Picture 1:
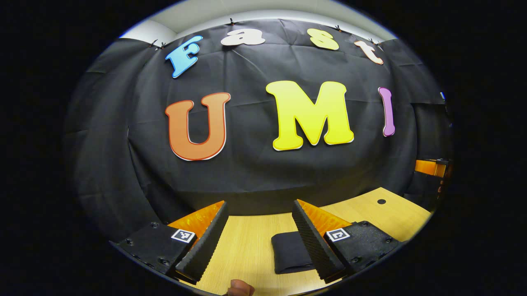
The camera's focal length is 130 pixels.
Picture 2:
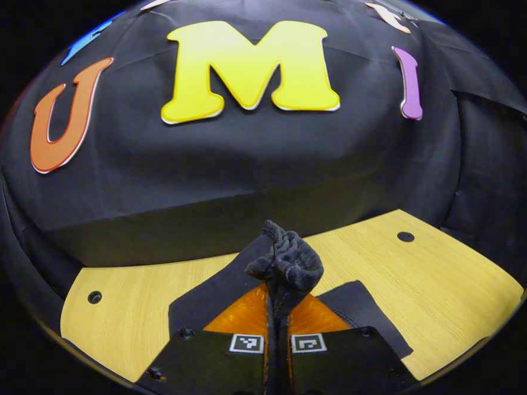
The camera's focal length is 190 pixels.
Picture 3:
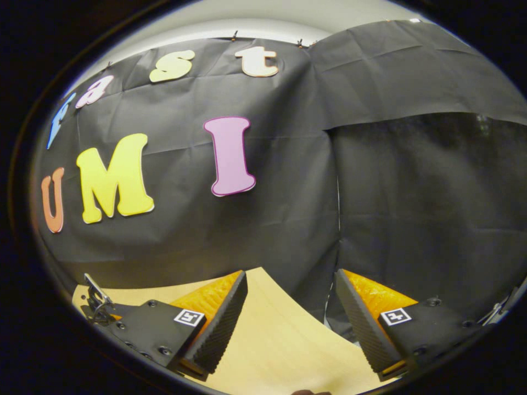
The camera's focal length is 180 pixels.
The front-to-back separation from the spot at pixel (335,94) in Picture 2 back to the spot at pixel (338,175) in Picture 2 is 0.08 meters.
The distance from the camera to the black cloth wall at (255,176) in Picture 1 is 0.49 meters.
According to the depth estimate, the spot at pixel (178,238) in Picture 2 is 0.38 meters from the camera.
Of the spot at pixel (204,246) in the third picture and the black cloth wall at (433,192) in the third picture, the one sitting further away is the spot at pixel (204,246) in the third picture.
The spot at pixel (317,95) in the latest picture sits 0.73 meters from the camera.
